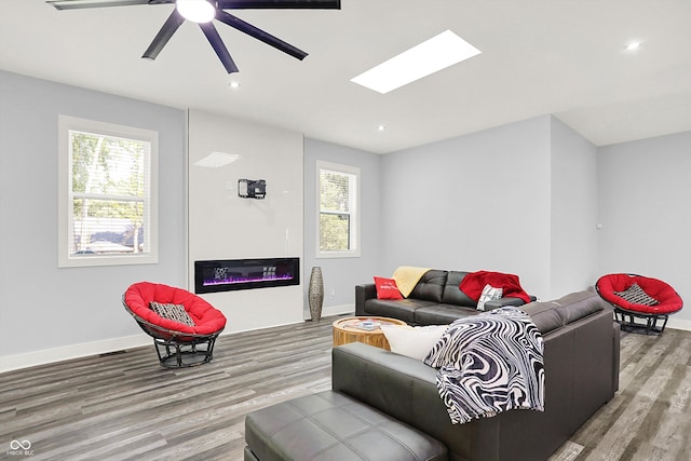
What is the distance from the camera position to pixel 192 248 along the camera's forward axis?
4.64 meters

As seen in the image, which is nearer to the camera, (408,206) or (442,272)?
(442,272)

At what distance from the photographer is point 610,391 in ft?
9.27

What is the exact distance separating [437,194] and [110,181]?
4656 mm

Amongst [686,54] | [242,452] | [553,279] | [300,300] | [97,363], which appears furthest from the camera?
[300,300]

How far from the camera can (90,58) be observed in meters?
3.32

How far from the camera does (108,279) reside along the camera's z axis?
416 cm

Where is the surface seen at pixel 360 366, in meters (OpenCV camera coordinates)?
(0.08, 0.71, 1.88)

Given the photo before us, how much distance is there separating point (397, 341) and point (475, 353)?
53 centimetres

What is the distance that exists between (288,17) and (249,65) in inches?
35.1

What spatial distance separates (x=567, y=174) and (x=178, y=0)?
16.8 feet

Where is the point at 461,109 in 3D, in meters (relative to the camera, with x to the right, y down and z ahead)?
(1.46, -1.53, 4.55)

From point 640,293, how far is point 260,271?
5.45m

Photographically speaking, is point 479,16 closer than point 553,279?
Yes

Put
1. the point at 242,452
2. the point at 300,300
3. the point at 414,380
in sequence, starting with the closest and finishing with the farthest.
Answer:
the point at 414,380 → the point at 242,452 → the point at 300,300

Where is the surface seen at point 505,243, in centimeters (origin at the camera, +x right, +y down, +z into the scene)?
(226, 18, 507)

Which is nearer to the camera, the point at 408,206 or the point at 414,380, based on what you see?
the point at 414,380

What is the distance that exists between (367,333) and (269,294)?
236cm

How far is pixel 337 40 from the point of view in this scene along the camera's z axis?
299 centimetres

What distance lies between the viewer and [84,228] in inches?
160

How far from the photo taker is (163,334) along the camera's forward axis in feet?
11.3

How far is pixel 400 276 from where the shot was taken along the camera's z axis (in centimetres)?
554

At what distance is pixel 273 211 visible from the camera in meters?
5.38
